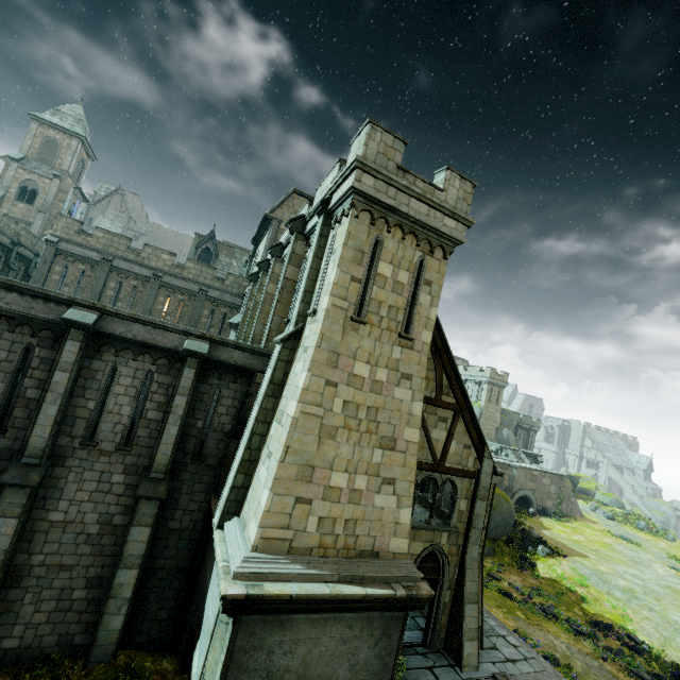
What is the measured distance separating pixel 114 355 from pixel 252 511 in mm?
6561

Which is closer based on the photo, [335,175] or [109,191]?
[335,175]

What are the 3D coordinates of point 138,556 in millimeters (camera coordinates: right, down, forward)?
(-5950, 6389, 10047)

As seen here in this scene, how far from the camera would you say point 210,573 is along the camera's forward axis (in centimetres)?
963

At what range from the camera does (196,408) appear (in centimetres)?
1161

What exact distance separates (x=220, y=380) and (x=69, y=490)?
5235 millimetres

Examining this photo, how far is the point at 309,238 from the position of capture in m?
12.8

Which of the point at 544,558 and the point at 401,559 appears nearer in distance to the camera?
the point at 401,559

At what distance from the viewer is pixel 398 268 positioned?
390 inches

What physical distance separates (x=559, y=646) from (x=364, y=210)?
888 inches

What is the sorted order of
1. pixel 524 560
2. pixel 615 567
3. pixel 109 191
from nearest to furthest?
pixel 524 560 < pixel 615 567 < pixel 109 191

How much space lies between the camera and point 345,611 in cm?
795

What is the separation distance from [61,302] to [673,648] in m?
33.9

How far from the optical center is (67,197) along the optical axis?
1634 inches

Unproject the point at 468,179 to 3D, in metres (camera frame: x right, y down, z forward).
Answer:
(4.02, -5.05, 10.66)

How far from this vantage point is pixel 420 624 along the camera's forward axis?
13898 millimetres

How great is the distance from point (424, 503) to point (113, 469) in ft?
42.7

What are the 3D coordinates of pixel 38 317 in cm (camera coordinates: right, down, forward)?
(-876, -66, 988)

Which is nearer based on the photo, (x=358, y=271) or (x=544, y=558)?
(x=358, y=271)

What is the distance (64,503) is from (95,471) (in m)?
1.09

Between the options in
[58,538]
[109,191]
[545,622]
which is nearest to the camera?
[58,538]

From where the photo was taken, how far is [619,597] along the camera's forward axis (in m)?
22.7

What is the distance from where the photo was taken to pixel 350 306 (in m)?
9.26
